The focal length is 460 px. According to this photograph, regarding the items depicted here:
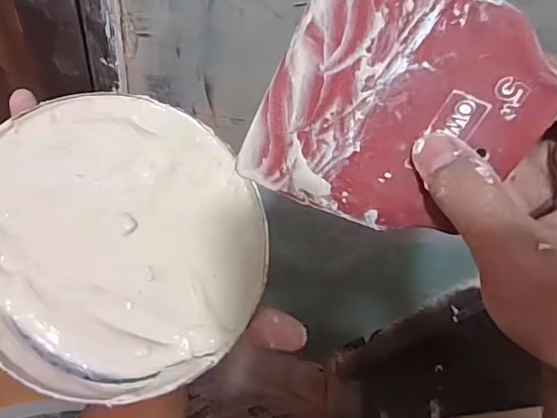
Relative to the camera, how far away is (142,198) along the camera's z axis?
0.227 metres

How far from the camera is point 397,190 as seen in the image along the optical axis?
0.735ft

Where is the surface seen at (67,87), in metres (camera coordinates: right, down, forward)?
(-0.255, -0.147, 0.513)

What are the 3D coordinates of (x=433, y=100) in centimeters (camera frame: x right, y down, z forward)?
(6.2, -4.6, 20.7)

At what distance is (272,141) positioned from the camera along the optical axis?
0.235 meters

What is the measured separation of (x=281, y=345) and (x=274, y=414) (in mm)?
1323

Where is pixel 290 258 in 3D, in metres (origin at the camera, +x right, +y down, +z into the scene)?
(0.014, 0.094, 0.947)

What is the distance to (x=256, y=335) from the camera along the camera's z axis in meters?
0.214

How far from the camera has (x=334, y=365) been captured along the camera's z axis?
1.434m

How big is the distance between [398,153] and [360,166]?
0.018 metres

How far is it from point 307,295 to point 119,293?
2.544ft

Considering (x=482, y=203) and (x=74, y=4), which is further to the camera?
(x=74, y=4)

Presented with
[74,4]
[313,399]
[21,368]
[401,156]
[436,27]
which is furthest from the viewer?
[313,399]

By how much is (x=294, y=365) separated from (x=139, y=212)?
1.340 m

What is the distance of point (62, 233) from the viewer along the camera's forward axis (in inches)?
8.18

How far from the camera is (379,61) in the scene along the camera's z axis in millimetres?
207

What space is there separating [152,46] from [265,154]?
0.914 feet

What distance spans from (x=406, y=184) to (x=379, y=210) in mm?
18

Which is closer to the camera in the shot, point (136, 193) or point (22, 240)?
point (22, 240)

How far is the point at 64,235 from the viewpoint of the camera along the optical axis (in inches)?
8.19

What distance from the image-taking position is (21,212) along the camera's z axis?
0.658 feet

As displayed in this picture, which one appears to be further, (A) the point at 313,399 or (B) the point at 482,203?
(A) the point at 313,399

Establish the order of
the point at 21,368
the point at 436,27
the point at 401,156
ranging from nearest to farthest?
the point at 21,368 → the point at 436,27 → the point at 401,156
